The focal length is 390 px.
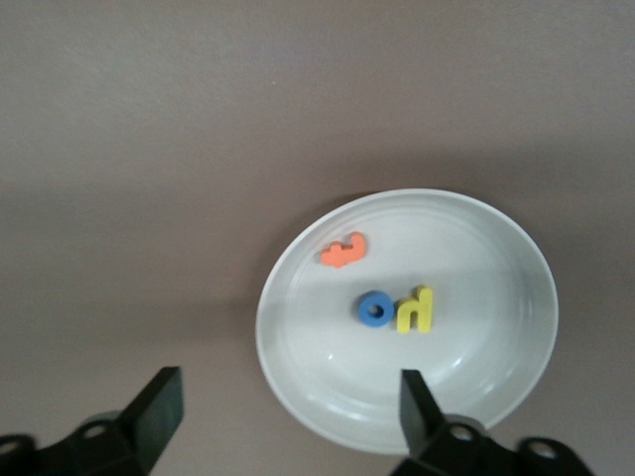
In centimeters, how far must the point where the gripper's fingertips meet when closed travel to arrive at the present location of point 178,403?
4.7

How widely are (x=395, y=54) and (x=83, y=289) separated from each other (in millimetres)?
268

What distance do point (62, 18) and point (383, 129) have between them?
0.203 metres

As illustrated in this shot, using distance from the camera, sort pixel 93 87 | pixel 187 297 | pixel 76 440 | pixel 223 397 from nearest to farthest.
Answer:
1. pixel 76 440
2. pixel 93 87
3. pixel 187 297
4. pixel 223 397

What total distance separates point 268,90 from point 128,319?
0.196 m

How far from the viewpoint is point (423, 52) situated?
0.739 feet

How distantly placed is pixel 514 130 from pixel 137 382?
330 mm

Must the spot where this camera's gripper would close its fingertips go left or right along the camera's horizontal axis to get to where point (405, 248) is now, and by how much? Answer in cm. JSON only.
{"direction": "right", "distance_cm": 6.8}

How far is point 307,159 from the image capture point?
246 millimetres

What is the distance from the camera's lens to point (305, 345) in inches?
11.01

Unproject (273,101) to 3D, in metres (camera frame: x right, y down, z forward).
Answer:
(-0.029, -0.085, 0.236)

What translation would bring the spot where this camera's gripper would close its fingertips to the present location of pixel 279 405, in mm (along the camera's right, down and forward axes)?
(-22, 73, 144)

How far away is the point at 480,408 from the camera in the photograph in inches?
11.21

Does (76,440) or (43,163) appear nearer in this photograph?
(76,440)

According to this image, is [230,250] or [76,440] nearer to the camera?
[76,440]

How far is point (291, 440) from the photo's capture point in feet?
1.045

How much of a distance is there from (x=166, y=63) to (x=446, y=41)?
0.168m

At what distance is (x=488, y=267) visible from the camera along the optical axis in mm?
259

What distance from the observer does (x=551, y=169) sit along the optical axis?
0.244 metres

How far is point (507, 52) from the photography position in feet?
0.734

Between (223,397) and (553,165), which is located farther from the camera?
(223,397)

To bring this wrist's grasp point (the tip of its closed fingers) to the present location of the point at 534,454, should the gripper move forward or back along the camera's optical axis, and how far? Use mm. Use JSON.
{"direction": "back", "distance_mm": 69}

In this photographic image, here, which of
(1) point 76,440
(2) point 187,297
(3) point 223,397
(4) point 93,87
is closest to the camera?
(1) point 76,440

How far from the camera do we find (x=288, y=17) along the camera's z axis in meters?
0.222

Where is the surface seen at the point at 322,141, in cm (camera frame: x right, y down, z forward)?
(0.2, -6.2, 24.3)

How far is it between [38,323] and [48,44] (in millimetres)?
199

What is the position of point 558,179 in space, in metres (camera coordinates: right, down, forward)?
(0.154, -0.038, 0.246)
